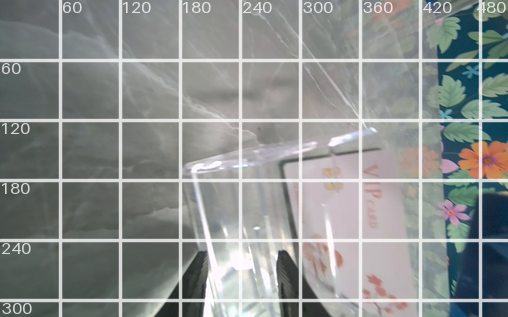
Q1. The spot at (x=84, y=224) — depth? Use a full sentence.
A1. The distance between the lens and the spot at (x=84, y=224) is 84 millimetres.

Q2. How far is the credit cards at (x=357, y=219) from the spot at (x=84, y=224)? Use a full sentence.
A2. The real-world distance between the credit cards at (x=357, y=219) and the spot at (x=84, y=224) is approximately 133 millimetres.

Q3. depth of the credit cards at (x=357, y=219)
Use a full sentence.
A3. The distance between the lens and the credit cards at (x=357, y=219) is 90 millimetres.

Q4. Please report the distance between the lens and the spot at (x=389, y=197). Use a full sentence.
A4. The z-distance from the camera to the spot at (x=389, y=197) is 80 millimetres.

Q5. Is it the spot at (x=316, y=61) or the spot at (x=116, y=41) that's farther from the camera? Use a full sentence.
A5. When the spot at (x=316, y=61) and the spot at (x=116, y=41) are compared by camera distance, the farther is the spot at (x=316, y=61).

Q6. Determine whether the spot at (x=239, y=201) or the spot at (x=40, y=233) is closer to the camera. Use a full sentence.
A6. Of the spot at (x=239, y=201) and the spot at (x=40, y=233), the camera is closer to the spot at (x=40, y=233).

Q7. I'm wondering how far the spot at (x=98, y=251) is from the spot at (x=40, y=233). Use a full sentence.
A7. The direct distance between the spot at (x=40, y=233) and the spot at (x=98, y=251) works out to 23 millimetres.

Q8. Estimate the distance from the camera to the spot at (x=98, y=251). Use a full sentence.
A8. The spot at (x=98, y=251) has a depth from the camera of 86 millimetres.

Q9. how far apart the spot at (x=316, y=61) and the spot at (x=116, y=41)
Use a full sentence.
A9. The estimated distance from the spot at (x=116, y=41) to the spot at (x=316, y=61) is 174 millimetres.

